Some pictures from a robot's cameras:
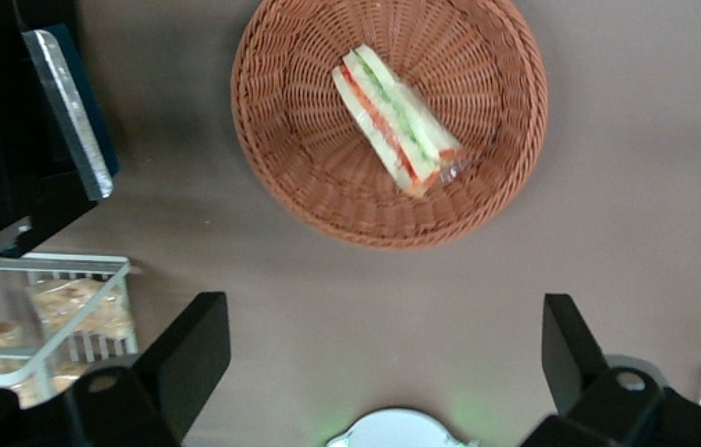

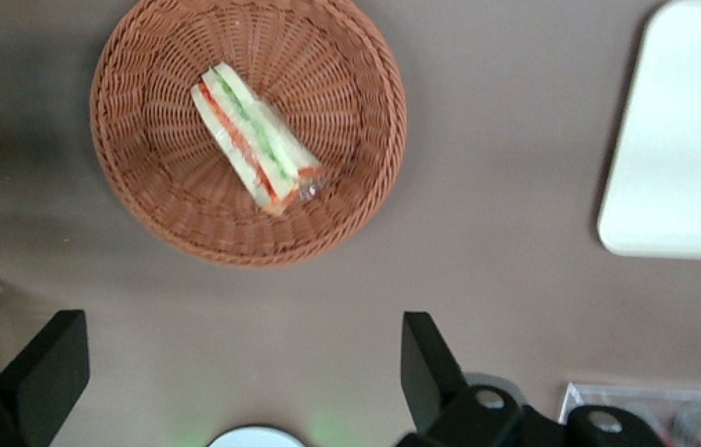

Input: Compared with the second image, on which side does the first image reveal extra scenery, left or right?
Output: Left.
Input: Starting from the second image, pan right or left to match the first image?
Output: Left.
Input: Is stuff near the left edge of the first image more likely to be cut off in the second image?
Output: Yes.
